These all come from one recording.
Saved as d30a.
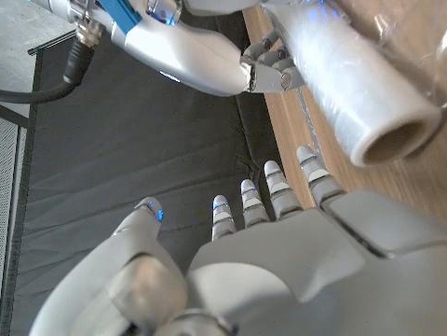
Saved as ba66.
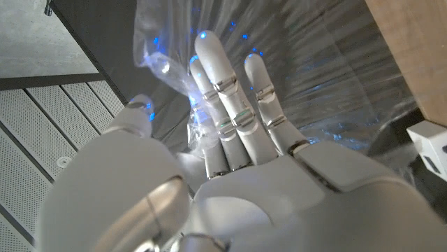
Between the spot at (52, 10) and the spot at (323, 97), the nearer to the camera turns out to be the spot at (323, 97).
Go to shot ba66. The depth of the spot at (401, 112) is 45.0cm.
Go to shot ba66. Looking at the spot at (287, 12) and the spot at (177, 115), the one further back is the spot at (177, 115).
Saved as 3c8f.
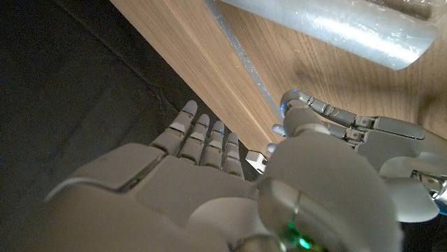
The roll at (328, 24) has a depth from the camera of 17.1cm.
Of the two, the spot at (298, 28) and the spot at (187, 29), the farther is the spot at (187, 29).
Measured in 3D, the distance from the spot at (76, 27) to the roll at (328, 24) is 49.5cm.
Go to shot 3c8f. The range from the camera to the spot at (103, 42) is 38.2cm.
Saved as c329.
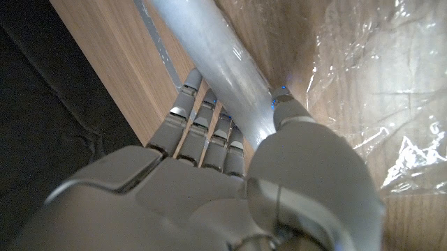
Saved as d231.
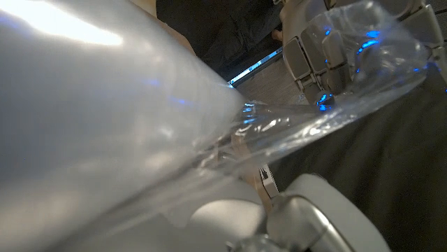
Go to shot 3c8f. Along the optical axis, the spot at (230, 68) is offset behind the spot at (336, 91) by 8.1cm.
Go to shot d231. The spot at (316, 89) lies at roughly 19.5cm from the camera.
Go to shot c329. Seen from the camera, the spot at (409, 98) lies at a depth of 10.1cm.
